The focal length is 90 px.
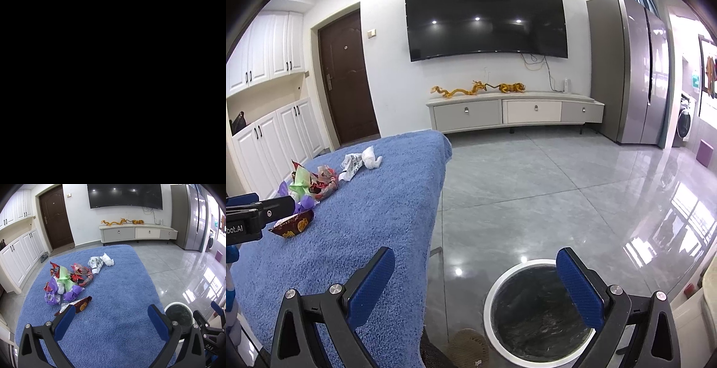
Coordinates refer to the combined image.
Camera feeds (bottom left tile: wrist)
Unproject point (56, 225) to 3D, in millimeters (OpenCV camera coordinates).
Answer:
(-1549, -1508, 1714)

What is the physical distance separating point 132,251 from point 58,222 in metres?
2.463

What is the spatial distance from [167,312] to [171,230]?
195.8cm

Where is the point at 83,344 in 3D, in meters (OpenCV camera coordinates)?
(-0.069, 0.157, 0.159)

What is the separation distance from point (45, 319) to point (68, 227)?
8.070 ft

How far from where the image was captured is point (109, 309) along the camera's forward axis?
224 mm

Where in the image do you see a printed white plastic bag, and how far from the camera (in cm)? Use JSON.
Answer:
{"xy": [95, 264], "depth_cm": 33.7}

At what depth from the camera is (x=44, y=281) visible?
35.0 cm

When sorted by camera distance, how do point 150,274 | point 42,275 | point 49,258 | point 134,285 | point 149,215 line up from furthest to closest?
point 49,258 → point 149,215 → point 150,274 → point 42,275 → point 134,285

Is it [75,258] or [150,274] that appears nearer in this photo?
[75,258]

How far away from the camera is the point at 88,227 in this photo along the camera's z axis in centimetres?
148.0

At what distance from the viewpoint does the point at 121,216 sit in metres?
1.401

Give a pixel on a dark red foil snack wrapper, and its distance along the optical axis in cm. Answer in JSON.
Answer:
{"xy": [79, 306], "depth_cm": 21.6}

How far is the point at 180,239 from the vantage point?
56.10 inches

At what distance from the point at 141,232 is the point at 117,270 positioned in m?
1.506

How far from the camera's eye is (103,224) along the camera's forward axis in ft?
4.733

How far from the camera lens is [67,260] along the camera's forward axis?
1.474 feet

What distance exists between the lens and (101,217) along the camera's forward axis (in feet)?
4.539

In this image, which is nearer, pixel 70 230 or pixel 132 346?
pixel 132 346
